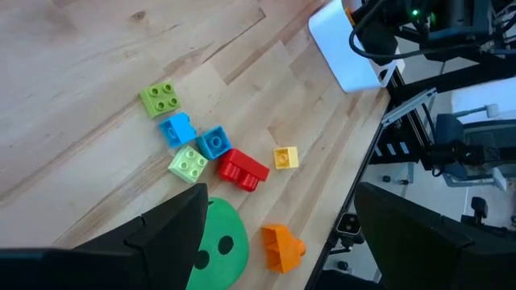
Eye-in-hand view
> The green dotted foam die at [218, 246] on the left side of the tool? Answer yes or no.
Yes.
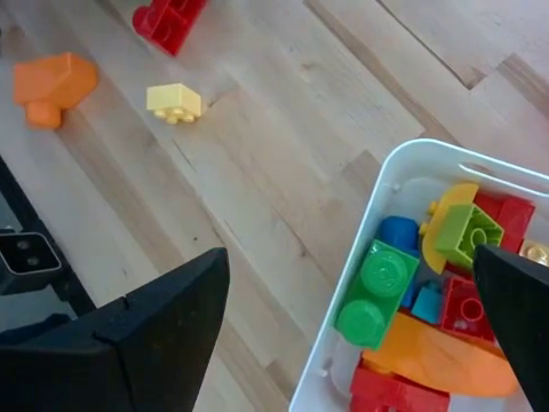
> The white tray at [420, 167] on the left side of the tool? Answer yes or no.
No.
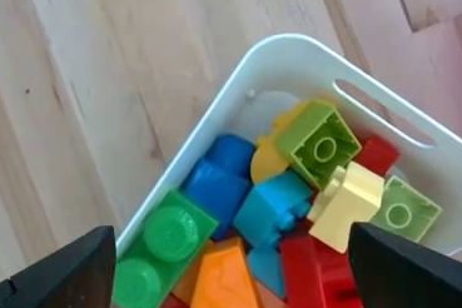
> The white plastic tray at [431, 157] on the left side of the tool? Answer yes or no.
No.
